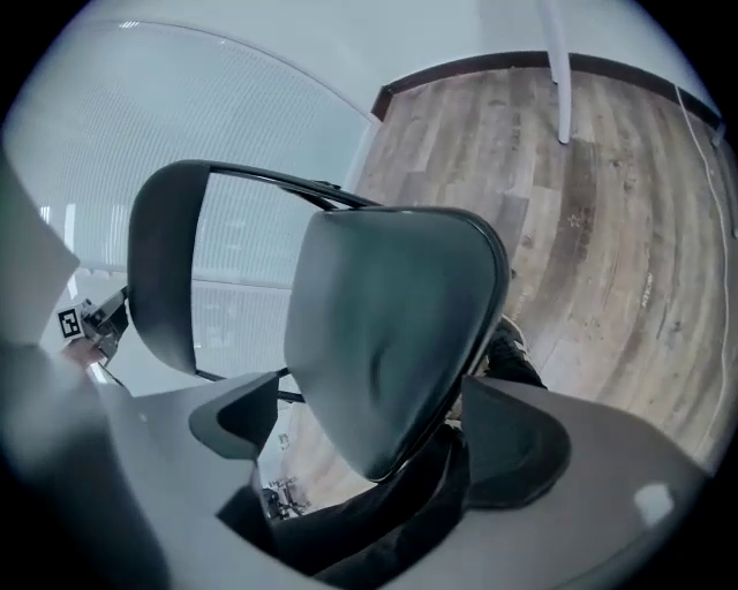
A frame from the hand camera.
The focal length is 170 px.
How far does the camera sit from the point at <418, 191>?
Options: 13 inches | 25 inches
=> 25 inches
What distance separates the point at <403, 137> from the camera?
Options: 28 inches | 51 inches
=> 28 inches
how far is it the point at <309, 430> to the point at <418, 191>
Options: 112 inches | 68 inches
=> 68 inches
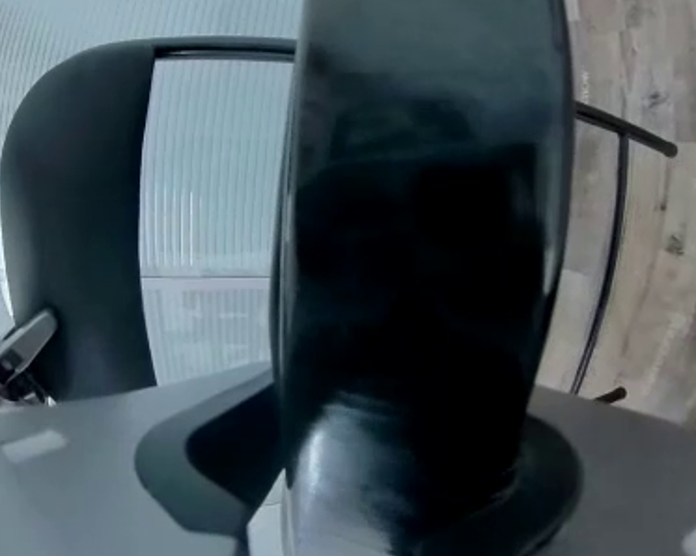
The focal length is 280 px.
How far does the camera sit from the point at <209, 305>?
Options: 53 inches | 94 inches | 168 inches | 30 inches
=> 30 inches
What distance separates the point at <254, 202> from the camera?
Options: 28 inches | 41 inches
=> 28 inches
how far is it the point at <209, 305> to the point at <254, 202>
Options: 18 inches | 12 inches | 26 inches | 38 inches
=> 12 inches
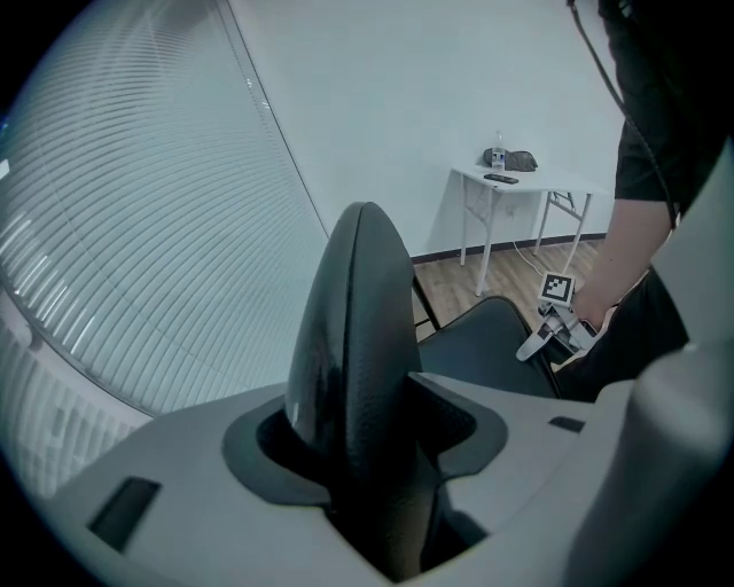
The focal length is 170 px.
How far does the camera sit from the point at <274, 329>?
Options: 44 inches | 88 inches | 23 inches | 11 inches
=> 23 inches
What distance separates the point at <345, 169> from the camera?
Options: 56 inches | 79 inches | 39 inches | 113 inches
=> 39 inches
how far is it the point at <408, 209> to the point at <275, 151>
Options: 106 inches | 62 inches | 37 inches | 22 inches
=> 37 inches
